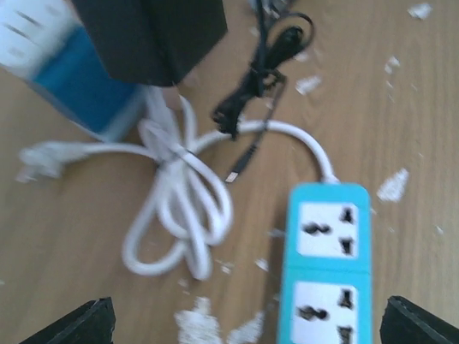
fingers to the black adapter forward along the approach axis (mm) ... 19
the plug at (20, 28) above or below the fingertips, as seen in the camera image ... above
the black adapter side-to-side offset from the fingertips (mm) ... 23 to the left
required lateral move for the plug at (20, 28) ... left
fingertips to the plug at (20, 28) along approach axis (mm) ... 197
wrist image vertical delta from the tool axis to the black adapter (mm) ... 73 up
